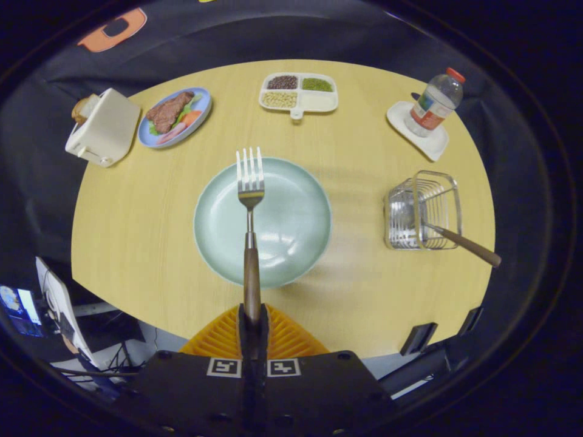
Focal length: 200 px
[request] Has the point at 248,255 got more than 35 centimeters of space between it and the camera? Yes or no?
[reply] No.
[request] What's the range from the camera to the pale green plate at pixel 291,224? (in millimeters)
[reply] 284 millimeters.
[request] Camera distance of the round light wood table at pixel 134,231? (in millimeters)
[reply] 302 millimeters.
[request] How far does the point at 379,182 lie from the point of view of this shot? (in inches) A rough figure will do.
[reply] 12 inches.
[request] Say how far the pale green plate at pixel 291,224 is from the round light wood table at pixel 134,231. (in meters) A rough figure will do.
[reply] 0.32 meters.
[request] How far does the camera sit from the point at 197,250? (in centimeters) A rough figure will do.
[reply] 29 centimeters.
